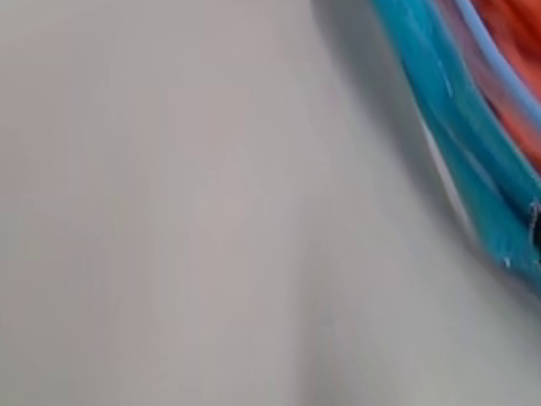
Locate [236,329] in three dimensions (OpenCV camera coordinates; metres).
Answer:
(-0.008, 0.027, 0.177)

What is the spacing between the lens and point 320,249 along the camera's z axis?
0.194 meters

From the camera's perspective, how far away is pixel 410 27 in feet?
0.726

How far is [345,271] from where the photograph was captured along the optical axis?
19.1 cm

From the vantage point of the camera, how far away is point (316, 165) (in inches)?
8.28

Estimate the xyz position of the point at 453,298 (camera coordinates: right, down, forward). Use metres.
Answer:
(0.041, 0.021, 0.189)

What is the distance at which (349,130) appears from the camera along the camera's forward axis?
220mm

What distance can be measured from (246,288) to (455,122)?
0.221 feet

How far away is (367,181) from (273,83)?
0.136ft

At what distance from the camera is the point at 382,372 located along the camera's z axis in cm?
17.4

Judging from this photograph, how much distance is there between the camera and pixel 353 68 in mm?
236

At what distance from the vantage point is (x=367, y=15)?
25.1cm

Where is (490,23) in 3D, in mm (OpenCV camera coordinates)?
(60, -49, 225)

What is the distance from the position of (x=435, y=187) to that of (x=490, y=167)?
19mm

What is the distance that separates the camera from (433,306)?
0.613 ft
